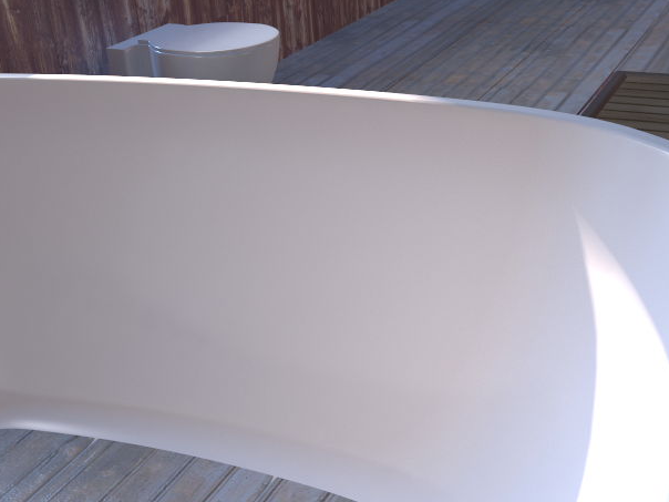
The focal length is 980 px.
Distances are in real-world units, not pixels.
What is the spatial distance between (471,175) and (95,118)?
2.43ft

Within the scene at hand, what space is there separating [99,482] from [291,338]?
45 centimetres

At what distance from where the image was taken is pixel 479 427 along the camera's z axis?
5.33ft

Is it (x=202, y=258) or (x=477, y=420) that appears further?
(x=202, y=258)

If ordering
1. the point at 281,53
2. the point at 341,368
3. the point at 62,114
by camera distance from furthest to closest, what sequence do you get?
1. the point at 281,53
2. the point at 62,114
3. the point at 341,368

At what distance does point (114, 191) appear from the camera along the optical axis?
1890mm

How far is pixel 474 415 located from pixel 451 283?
0.22 m

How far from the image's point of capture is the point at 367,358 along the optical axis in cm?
174

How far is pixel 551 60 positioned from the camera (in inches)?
164

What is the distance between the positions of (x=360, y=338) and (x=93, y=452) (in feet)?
1.91

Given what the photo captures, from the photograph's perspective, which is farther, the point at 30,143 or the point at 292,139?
the point at 30,143

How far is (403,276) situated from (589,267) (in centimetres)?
34

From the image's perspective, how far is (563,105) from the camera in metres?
3.61

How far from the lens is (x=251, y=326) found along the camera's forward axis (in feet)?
6.03

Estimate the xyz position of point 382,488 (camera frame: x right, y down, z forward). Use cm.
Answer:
(8, 42, 171)

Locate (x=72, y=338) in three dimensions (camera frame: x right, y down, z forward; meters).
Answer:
(-0.53, 0.18, 1.98)

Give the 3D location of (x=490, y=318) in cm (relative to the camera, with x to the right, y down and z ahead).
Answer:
(25, 11, 160)

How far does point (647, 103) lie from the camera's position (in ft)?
11.6

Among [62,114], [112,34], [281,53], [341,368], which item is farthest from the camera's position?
[281,53]

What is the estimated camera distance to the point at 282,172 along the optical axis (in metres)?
1.74

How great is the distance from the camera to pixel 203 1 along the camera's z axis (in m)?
3.86

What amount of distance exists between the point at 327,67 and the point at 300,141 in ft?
8.70

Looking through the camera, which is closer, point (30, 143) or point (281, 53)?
point (30, 143)
